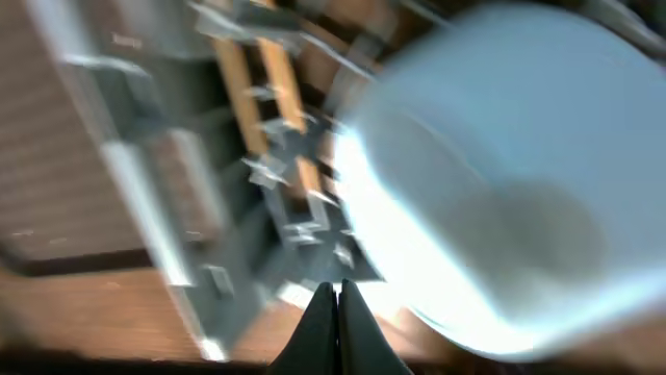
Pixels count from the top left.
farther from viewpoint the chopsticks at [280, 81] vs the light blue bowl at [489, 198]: the chopsticks
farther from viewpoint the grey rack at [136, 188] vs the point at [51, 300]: the point at [51, 300]
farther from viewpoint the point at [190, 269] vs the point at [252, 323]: the point at [252, 323]
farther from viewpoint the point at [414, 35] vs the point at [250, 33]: the point at [414, 35]
